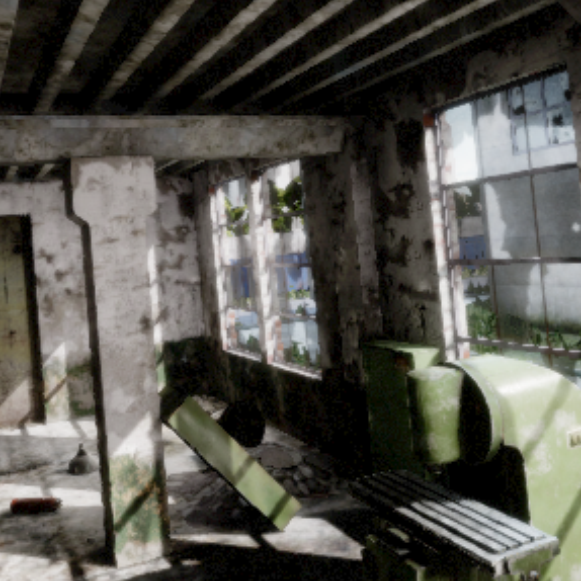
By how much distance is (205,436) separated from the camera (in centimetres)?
651

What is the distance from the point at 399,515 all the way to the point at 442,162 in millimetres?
3613

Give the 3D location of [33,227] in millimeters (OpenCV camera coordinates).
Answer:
(-4813, -1194, 11627)

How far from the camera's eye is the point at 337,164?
25.3 feet

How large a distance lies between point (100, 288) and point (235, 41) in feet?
8.73

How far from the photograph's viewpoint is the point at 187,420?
21.1 ft

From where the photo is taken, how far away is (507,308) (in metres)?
19.6

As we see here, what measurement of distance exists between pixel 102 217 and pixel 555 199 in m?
14.5

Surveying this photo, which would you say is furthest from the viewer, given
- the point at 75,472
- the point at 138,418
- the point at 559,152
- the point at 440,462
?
the point at 559,152

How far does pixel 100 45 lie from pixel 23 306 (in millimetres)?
8088

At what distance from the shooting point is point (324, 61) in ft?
20.0

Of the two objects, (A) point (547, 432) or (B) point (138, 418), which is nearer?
(A) point (547, 432)

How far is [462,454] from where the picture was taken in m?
4.51

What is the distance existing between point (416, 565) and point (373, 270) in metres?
3.93

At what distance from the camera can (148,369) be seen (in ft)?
21.1

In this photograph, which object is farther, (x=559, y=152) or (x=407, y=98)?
(x=559, y=152)

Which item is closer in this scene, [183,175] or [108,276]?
[108,276]

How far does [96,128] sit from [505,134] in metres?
15.2

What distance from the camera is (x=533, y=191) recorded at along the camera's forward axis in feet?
59.5

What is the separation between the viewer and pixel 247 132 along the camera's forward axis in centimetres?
689

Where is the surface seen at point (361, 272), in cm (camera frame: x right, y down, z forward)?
(78, -25, 758)

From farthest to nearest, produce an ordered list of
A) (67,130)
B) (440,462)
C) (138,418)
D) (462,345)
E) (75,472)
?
(75,472)
(462,345)
(138,418)
(67,130)
(440,462)

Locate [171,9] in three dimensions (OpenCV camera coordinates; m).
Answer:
(-0.77, -1.81, 3.94)
